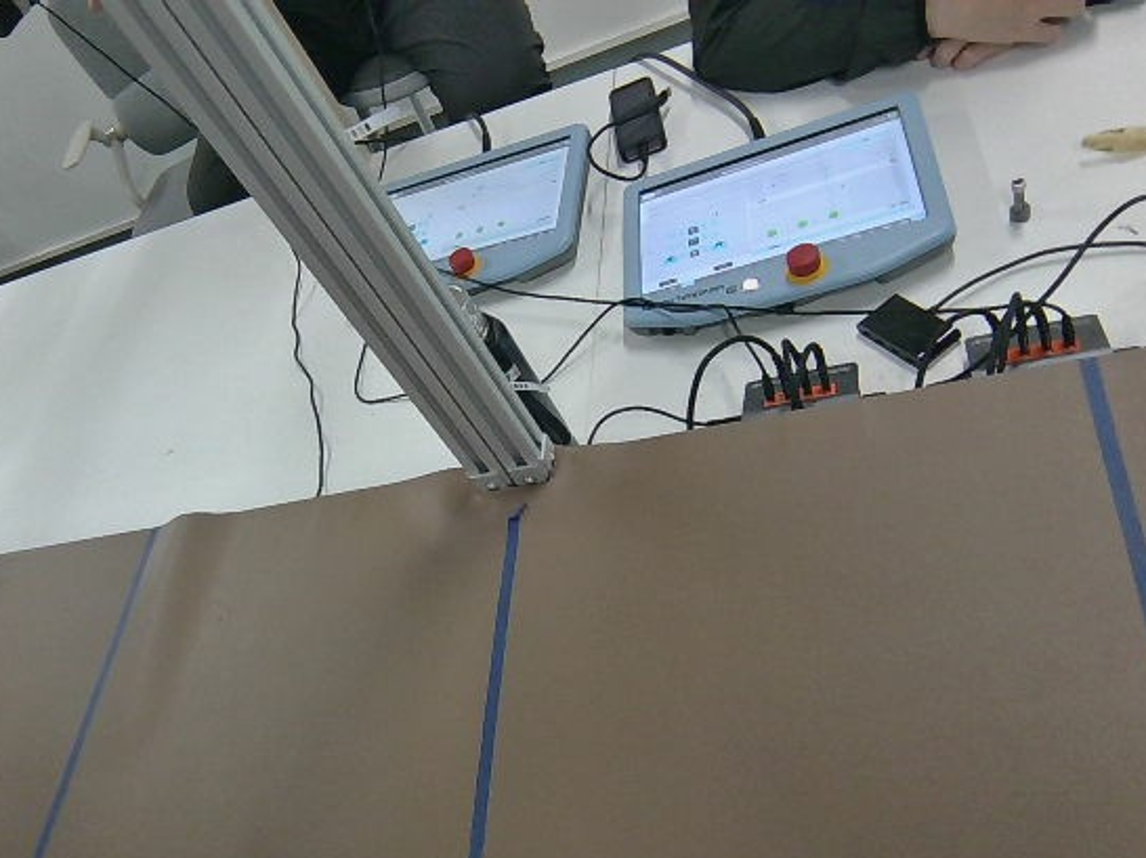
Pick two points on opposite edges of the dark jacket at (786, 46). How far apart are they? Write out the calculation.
Real size ~ 24.2 cm
Edge pixels: (693, 46), (922, 46)
Apparent size = 922 - 693 = 229 px
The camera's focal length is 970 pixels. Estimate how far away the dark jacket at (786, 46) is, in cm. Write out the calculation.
Depth = focal length * real size / apparent size = 970 * 24.2 / 229 = 102.5 cm
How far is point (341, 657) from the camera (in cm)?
76.1
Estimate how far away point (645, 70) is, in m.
1.191
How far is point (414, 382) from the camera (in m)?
0.678
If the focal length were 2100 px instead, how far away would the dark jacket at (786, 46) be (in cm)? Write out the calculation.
Depth = focal length * real size / apparent size = 2100 * 24.2 / 229 = 221.9 cm
